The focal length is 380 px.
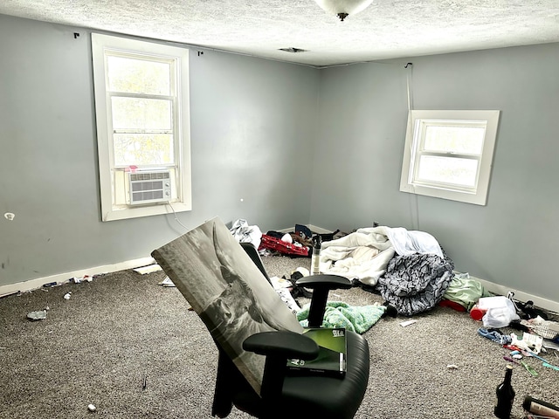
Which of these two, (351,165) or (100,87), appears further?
(351,165)

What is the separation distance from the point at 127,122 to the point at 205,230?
8.11 ft

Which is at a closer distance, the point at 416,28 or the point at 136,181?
the point at 416,28

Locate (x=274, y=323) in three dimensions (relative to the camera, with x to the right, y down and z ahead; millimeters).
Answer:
(-21, 492, 1634)

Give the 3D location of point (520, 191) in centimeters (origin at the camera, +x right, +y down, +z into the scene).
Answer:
(212, -16, 333)

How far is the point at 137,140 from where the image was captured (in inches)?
146

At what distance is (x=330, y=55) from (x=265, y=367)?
3.62 m

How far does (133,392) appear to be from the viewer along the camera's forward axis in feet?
6.85

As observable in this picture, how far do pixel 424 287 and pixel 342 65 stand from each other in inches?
113

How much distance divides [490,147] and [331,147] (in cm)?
194

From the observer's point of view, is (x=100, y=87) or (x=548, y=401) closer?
(x=548, y=401)

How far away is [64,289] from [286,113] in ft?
10.2

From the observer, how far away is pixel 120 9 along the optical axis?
8.36ft

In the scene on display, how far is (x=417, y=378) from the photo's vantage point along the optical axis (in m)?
2.29

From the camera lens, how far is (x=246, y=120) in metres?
4.41

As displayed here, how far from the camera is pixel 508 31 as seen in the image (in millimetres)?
2748

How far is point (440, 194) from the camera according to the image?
3873mm

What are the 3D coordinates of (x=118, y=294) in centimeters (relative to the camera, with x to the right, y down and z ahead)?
(-138, 73, 325)

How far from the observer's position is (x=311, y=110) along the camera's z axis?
500cm

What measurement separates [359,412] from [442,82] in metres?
3.17

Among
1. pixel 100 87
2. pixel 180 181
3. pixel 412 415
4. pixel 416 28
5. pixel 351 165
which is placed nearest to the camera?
pixel 412 415

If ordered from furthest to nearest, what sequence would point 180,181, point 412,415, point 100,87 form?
point 180,181 > point 100,87 > point 412,415

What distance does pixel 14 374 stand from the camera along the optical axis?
218cm
